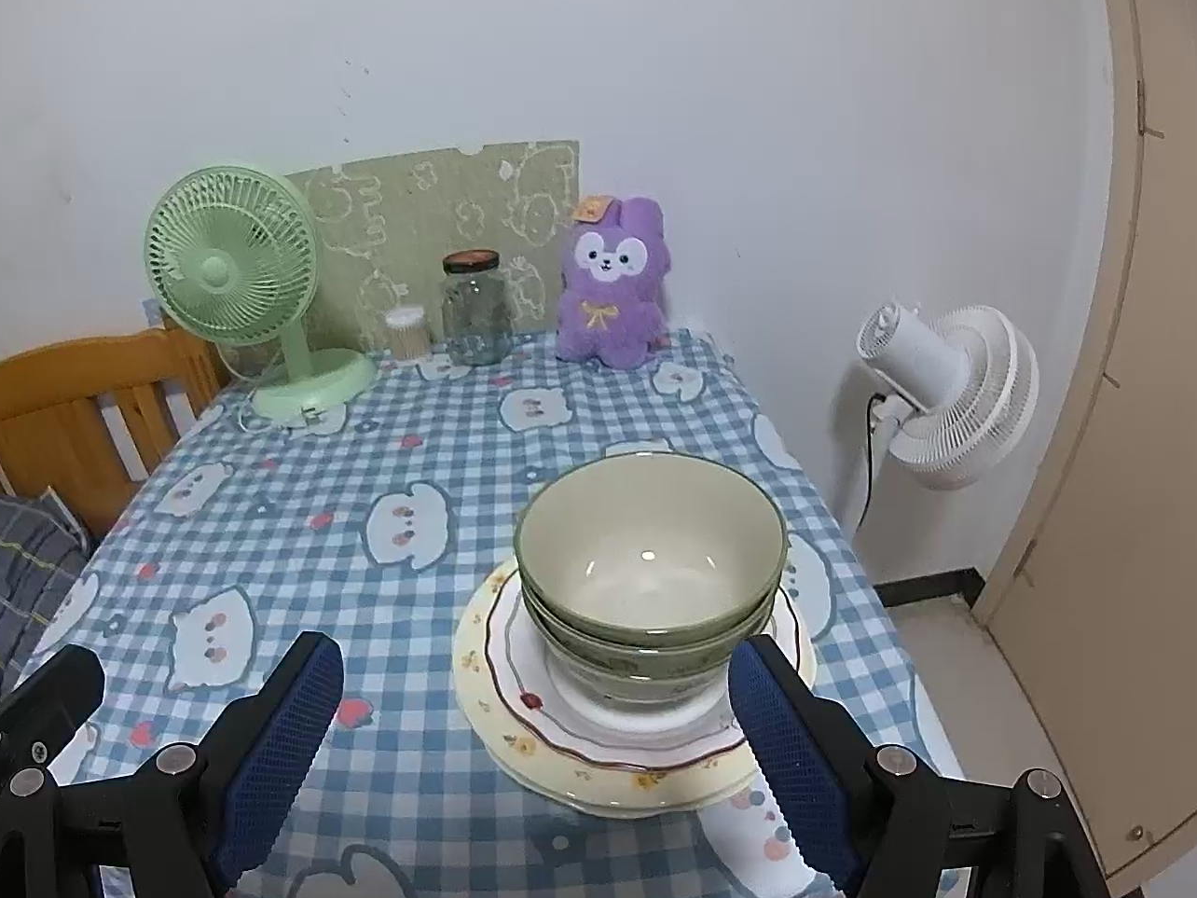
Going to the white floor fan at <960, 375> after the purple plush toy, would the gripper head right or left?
Right.

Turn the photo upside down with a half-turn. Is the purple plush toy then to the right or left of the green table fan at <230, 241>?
Left.

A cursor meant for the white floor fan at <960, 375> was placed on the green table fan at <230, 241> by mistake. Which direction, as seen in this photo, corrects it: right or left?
Right.

